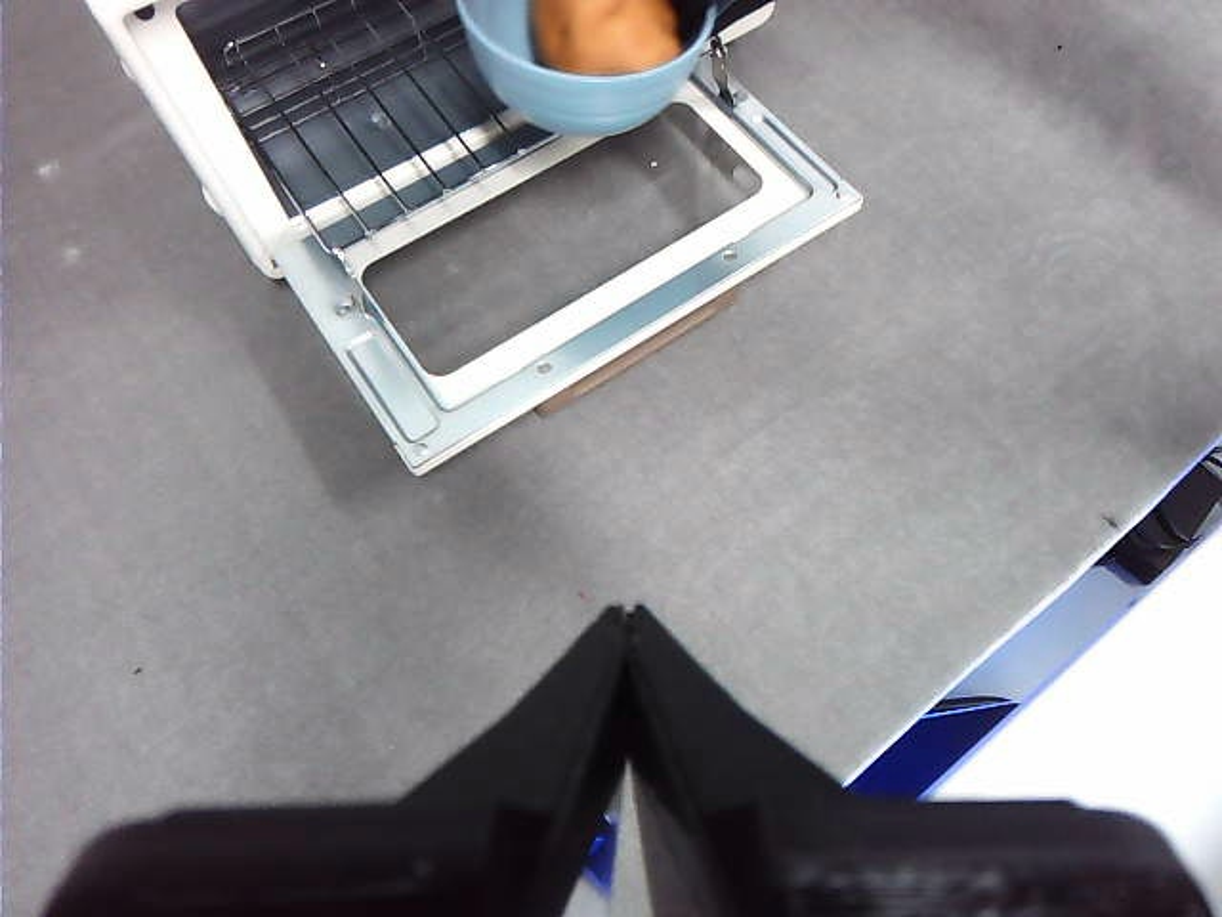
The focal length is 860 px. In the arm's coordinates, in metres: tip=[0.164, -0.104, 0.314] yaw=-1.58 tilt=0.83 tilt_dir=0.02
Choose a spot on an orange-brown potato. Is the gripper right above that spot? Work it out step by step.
Orange-brown potato: pixel (583, 37)
Where the gripper would land: (652, 834)
Gap right in the picture ≈ -0.027 m
Gap up in the picture ≈ 0.366 m
Picture right, in the arm's axes = (cos(yaw), sin(yaw)) = (cos(-1.58), sin(-1.58)) = (-0.009, -1.000)
Picture up, in the arm's axes = (-sin(yaw), cos(yaw)) = (1.000, -0.009)
Move = gap right × picture right + gap up × picture up = -0.027 × (-0.009, -1.000) + 0.366 × (1.000, -0.009) = (0.366, 0.024) m
Goal = tip + move = (0.164, -0.104) + (0.366, 0.024) = (0.530, -0.080) m
Length of the move = √(0.366² + 0.024²) = 0.367 m
Lined up (within 0.02 m)? 0.367 ≥ 0.02, so no
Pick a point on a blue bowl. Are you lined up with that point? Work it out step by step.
Blue bowl: pixel (566, 104)
Where the gripper would land: (652, 834)
Gap right in the picture ≈ -0.036 m
Gap up in the picture ≈ 0.322 m
Picture right, in the arm's axes = (cos(yaw), sin(yaw)) = (cos(-1.58), sin(-1.58)) = (-0.009, -1.000)
Picture up, in the arm's axes = (-sin(yaw), cos(yaw)) = (1.000, -0.009)
Move = gap right × picture right + gap up × picture up = -0.036 × (-0.009, -1.000) + 0.322 × (1.000, -0.009) = (0.322, 0.033) m
Goal = tip + move = (0.164, -0.104) + (0.322, 0.033) = (0.486, -0.071) m
Length of the move = √(0.322² + 0.033²) = 0.324 m
Lined up (within 0.02 m)? 0.324 ≥ 0.02, so no
